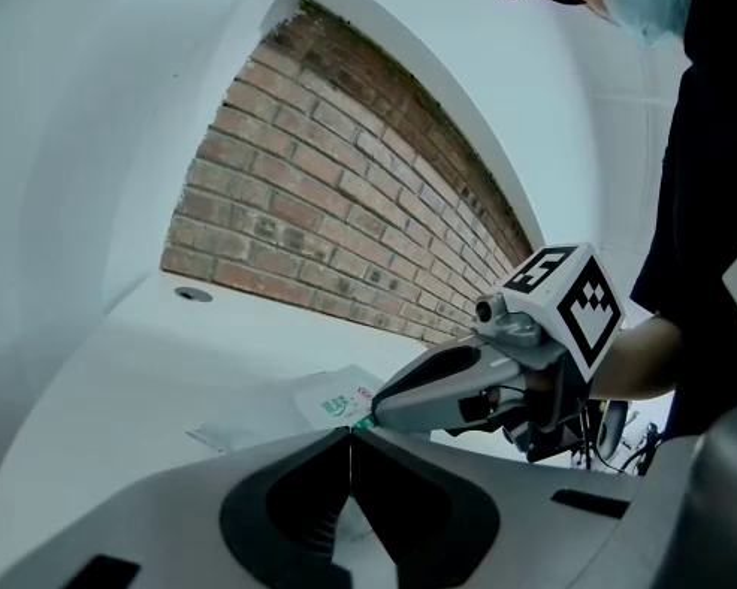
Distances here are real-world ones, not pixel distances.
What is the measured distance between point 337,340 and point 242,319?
0.635 ft

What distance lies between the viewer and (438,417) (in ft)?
0.443

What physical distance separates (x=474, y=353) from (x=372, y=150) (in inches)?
22.12

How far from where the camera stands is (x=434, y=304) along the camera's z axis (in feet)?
2.819

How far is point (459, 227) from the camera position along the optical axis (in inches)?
31.80

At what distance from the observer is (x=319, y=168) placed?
0.481 meters

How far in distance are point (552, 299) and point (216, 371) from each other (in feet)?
0.933

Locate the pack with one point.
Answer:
(331, 392)

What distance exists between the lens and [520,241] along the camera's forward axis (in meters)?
1.124

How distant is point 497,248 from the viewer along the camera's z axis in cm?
99.8

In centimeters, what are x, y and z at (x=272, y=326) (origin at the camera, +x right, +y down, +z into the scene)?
(-16.7, 5.4, 37.0)

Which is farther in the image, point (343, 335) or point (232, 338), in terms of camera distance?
point (343, 335)

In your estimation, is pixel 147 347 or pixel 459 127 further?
pixel 459 127

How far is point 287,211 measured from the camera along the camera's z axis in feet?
1.549

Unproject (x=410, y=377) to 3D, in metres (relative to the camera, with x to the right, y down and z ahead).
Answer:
(0.034, 0.066, 0.172)

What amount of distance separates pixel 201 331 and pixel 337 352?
22.9cm

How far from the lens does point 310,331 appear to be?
1.441ft

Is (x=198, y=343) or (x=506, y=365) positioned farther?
(x=198, y=343)
